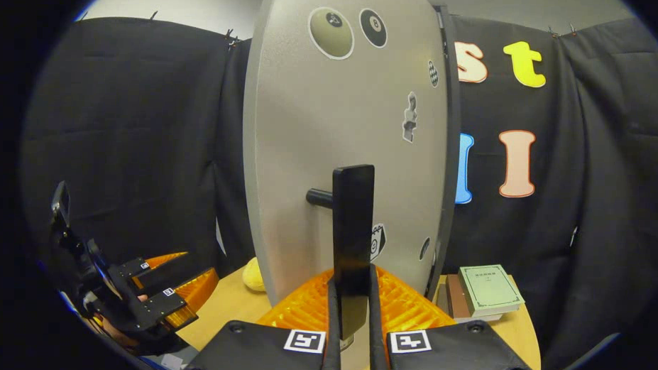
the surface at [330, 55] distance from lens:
0.12 metres.
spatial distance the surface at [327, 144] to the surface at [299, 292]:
0.10 metres.
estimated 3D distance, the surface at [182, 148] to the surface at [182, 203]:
0.24 metres.
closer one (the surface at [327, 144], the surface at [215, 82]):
The surface at [327, 144].
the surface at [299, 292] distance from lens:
0.11 metres.
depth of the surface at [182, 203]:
0.76 metres.
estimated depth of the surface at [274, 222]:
0.12 metres.
